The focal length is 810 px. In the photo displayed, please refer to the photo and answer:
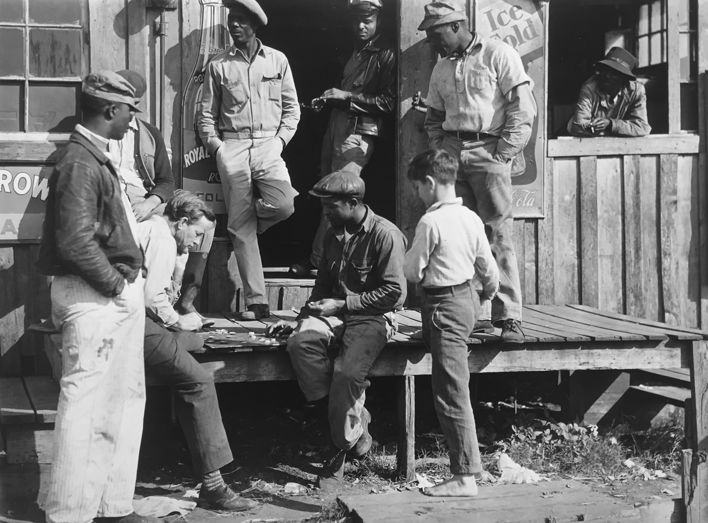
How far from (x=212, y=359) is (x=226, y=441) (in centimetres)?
63

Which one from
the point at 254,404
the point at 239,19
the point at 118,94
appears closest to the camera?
the point at 118,94

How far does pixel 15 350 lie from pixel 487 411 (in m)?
3.99

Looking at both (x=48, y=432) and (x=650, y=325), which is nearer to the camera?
(x=48, y=432)

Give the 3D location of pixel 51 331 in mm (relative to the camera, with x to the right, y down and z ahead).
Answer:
(-1978, 459, 5305)

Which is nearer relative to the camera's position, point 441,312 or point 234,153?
point 441,312

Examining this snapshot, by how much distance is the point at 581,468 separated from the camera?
19.1ft

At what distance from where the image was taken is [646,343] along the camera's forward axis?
579 cm

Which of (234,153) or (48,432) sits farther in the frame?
(234,153)

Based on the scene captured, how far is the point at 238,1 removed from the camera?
234 inches

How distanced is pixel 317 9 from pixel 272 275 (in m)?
3.07

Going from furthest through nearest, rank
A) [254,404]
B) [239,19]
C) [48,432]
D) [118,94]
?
1. [254,404]
2. [239,19]
3. [48,432]
4. [118,94]

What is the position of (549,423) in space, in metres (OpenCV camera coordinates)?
(1.56, 1.29, 6.48)

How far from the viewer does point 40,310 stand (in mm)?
6195

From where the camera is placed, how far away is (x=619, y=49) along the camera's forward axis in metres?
7.60

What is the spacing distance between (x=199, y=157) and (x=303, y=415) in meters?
2.35

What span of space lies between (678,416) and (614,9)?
17.8 feet

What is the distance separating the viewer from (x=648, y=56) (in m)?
9.02

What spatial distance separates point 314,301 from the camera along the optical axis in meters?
5.32

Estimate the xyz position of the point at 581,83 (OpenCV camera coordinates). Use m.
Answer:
(3.01, -2.35, 10.77)

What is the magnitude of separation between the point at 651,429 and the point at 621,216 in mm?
1829

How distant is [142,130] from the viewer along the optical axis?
5848mm

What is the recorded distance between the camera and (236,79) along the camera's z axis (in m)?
6.16
